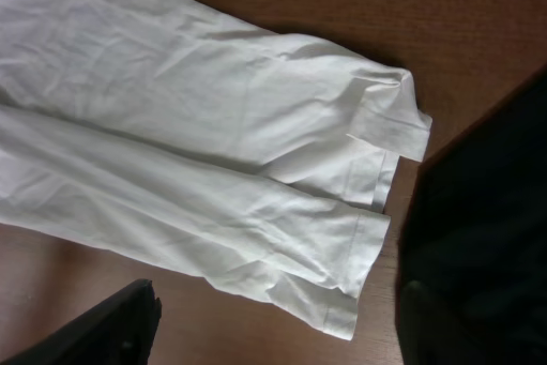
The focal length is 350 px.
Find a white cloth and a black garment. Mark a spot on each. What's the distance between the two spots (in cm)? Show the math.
White cloth: at (167, 134), depth ≈ 32.4 cm
Black garment: at (512, 247), depth ≈ 27.4 cm
Gap in the image plane ≈ 30.5 cm
Depth gap = 32.4 − 27.4 = 5.0 cm
Total distance = √(gap in the image plane² + depth gap²) = √(30.5² + 5.0²) = 30.9 cm
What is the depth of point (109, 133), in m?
0.335
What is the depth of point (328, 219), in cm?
29.2
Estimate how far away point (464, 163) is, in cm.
27.8
